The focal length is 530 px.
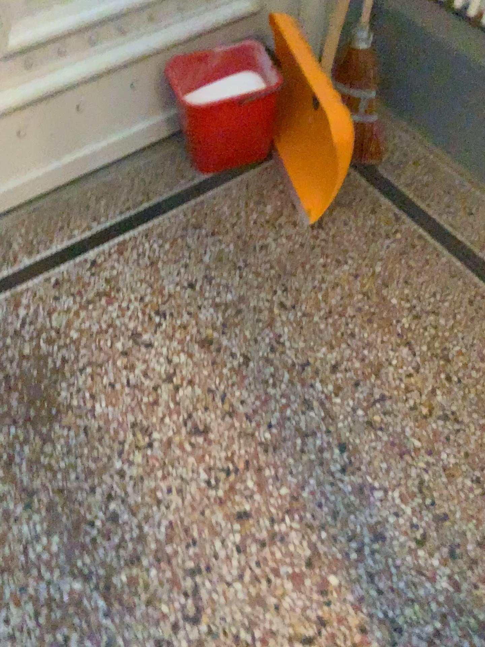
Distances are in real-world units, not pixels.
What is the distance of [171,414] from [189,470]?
139mm

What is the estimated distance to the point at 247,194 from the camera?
162cm

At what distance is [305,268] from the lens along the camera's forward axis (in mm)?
1469

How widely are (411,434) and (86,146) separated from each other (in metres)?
1.21

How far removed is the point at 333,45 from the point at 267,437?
1.01 m

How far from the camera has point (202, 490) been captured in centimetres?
115

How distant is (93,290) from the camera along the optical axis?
4.73ft

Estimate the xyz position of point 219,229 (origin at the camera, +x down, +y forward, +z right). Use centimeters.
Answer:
(-25, 155, -6)

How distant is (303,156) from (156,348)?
719 mm

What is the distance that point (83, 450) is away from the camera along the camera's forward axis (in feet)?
3.97

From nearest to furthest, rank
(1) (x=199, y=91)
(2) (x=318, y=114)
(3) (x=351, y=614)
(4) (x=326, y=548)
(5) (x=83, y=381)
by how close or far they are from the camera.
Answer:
1. (3) (x=351, y=614)
2. (4) (x=326, y=548)
3. (5) (x=83, y=381)
4. (2) (x=318, y=114)
5. (1) (x=199, y=91)

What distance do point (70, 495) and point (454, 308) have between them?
3.39 ft

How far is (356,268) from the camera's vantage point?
4.81 feet

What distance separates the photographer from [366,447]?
1.19m

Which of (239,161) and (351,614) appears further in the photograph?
(239,161)

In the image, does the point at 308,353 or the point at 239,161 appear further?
the point at 239,161

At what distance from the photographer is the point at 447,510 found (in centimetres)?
112

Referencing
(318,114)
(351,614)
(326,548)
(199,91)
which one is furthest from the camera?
(199,91)

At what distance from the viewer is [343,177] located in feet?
5.40

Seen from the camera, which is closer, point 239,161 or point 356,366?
point 356,366

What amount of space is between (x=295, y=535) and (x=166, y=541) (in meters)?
0.27

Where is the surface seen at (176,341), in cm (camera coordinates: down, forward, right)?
(6, 135, -16)

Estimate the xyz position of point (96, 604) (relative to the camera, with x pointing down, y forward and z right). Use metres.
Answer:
(0.56, 1.04, -0.28)
